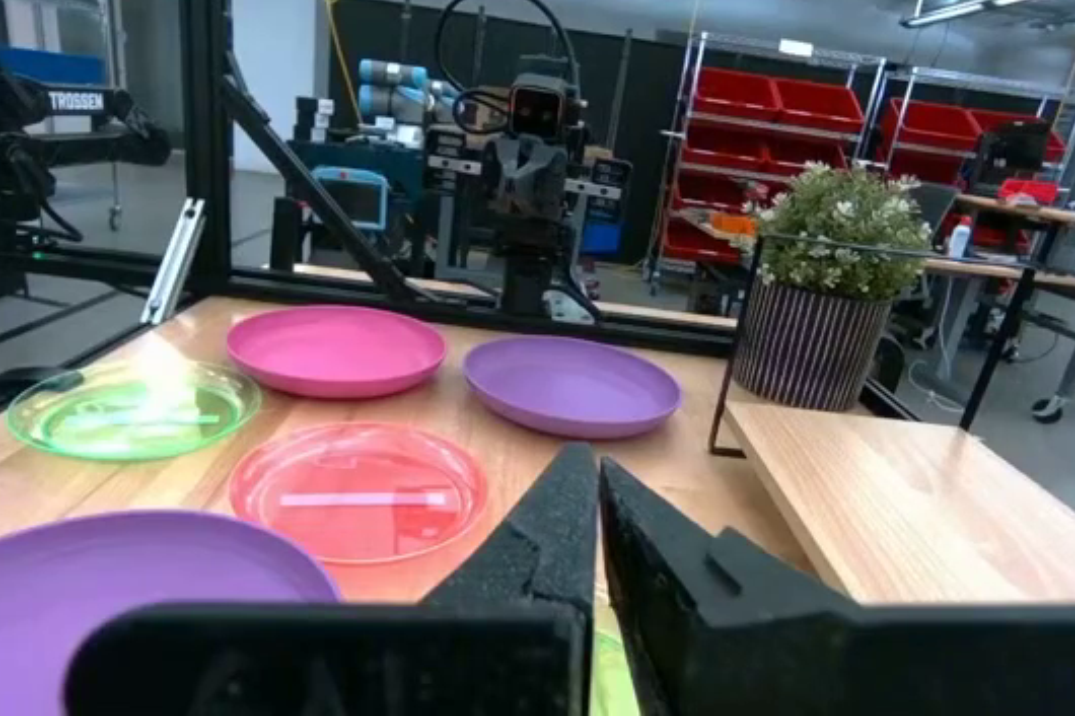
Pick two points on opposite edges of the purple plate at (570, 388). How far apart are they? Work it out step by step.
Physical size ≈ 18.3 cm
Edges: (465, 370), (675, 405)
Apparent size = √((675 - 465)² + (405 - 370)²) = 213 px
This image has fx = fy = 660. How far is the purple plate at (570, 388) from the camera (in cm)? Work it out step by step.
Distance from the camera = focal length × physical size / apparent size = 660 × 18.3 / 213 = 56.7 cm
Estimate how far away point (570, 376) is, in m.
0.63
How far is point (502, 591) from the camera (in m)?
0.06
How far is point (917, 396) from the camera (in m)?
3.01
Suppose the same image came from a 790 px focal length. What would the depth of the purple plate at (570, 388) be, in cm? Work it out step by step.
Distance from the camera = focal length × physical size / apparent size = 790 × 18.3 / 213 = 67.9 cm
